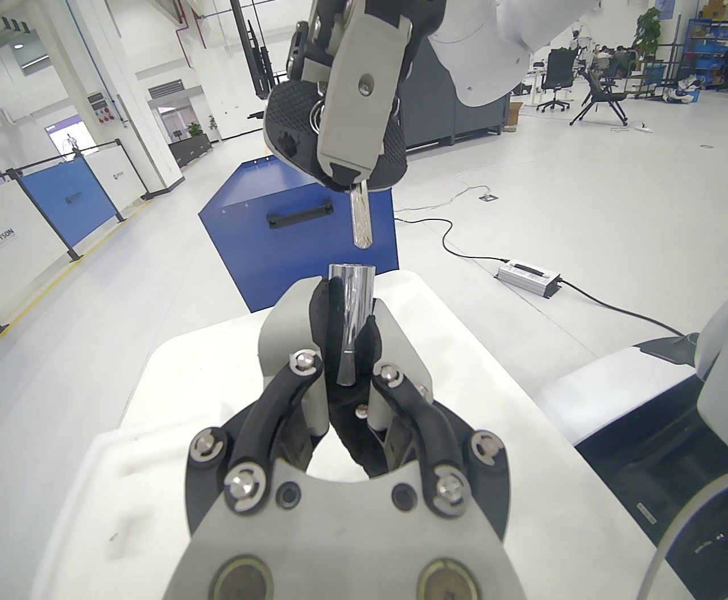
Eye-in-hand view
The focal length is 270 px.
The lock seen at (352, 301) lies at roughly 107 mm from the camera.
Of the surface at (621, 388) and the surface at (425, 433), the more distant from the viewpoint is the surface at (621, 388).
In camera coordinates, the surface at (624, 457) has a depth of 528 mm.
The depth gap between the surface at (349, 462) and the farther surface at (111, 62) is 3645 mm.
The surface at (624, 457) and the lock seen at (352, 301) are 793 mm apart.
